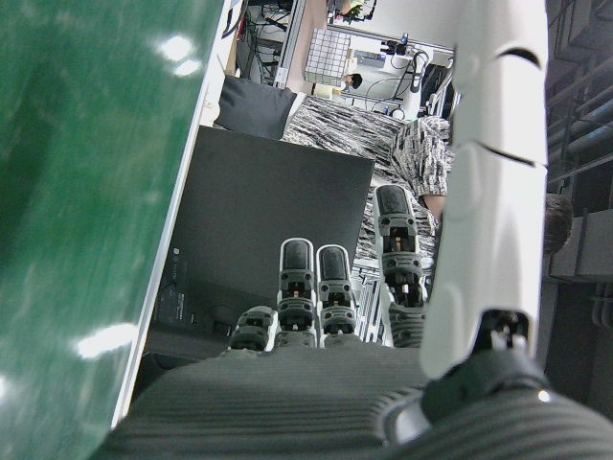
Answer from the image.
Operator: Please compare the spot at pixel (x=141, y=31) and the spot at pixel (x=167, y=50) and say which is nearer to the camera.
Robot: the spot at pixel (x=141, y=31)
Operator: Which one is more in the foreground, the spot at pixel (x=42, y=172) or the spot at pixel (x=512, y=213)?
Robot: the spot at pixel (x=512, y=213)
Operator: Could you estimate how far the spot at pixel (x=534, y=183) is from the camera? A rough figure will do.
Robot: 3 inches
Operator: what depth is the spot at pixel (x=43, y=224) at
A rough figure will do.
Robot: 6 inches
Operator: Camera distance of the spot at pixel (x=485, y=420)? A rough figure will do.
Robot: 3 inches
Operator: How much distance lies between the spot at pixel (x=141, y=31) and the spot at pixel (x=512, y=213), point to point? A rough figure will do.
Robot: 6 inches
